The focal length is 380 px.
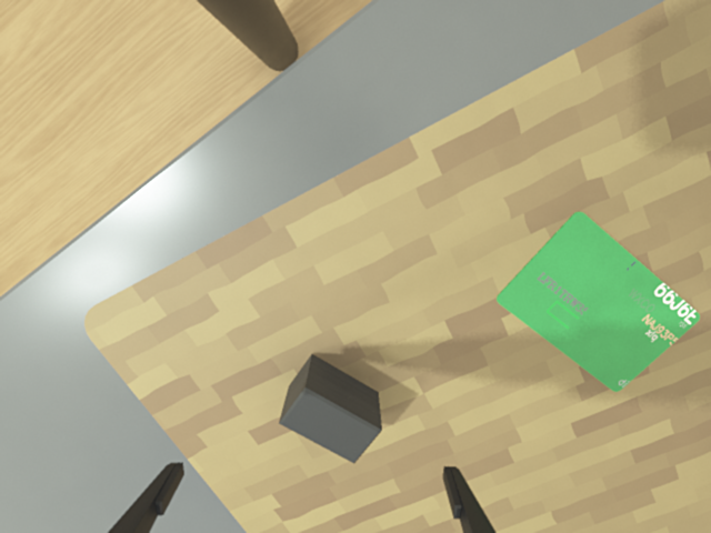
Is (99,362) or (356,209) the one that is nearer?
(356,209)

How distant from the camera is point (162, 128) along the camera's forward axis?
0.94 meters

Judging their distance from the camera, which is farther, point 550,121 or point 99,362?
point 99,362

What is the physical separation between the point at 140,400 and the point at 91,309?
0.174 ft

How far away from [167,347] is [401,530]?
170 mm

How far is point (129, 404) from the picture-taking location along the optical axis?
199 millimetres

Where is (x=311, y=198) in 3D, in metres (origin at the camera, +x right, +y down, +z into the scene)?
(-0.019, -0.030, 0.167)

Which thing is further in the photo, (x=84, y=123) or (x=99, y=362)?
(x=84, y=123)

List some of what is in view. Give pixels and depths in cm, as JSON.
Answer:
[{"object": "card", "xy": [597, 303], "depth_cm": 18.2}, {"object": "block", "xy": [332, 410], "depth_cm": 16.5}]

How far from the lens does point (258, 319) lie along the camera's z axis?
0.18m

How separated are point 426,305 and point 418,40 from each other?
0.11 m

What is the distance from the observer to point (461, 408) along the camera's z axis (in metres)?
0.20

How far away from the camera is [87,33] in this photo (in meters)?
0.88

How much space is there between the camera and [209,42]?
2.899 feet

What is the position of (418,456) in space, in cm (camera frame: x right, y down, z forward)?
(3.4, 10.4, 20.9)

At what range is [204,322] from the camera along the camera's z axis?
0.18 meters

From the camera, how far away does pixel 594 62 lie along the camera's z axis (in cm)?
15.2

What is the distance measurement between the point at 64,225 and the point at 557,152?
47.24 inches
